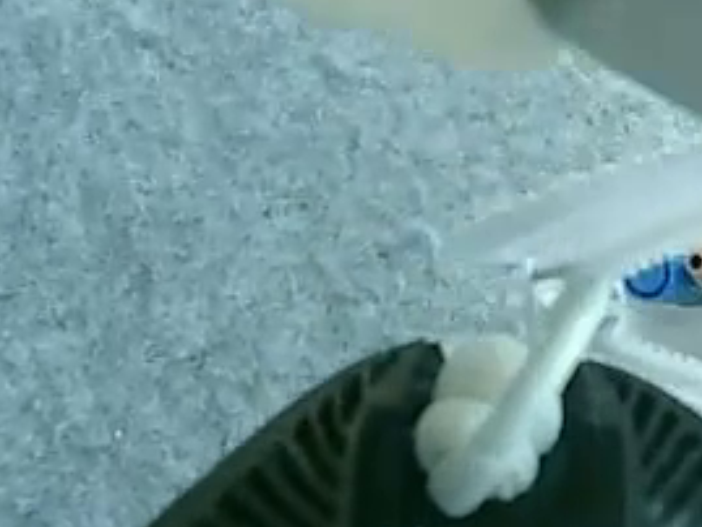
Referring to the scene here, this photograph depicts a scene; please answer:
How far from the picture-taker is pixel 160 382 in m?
0.282

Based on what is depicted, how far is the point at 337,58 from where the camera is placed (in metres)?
0.341

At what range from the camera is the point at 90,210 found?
30.5 centimetres

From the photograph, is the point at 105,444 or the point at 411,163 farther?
the point at 411,163

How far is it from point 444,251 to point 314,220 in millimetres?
34

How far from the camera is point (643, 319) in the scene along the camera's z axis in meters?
0.299

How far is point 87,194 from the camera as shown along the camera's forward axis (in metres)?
0.308

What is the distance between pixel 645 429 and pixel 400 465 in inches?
0.95

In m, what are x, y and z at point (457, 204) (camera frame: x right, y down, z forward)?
(0.028, -0.016, 0.317)

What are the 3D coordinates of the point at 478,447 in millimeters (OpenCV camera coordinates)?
(12, 18, 116)

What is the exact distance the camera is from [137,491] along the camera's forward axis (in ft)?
0.878

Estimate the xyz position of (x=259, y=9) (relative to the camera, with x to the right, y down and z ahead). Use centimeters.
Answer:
(-2.7, -7.4, 34.9)

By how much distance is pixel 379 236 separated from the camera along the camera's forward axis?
308mm

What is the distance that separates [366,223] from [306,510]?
8.22 inches

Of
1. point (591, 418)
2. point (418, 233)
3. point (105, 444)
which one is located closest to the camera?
point (591, 418)

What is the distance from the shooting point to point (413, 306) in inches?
11.72

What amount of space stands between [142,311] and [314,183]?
0.055 metres

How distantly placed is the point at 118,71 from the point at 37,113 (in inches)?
0.95

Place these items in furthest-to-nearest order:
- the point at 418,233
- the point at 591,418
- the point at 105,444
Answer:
the point at 418,233, the point at 105,444, the point at 591,418

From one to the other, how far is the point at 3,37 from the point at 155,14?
1.54 inches

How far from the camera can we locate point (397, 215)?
1.026 feet

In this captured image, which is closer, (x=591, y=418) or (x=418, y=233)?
(x=591, y=418)
